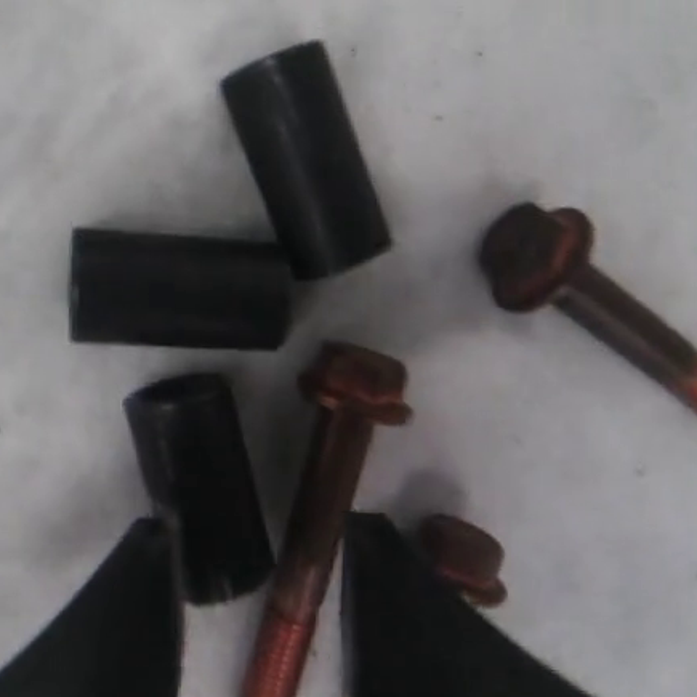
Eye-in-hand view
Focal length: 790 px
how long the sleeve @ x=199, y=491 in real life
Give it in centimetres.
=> 3.8 centimetres
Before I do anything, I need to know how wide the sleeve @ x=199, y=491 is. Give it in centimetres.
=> 1.7 centimetres
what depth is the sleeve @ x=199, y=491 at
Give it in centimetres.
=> 12.6 centimetres
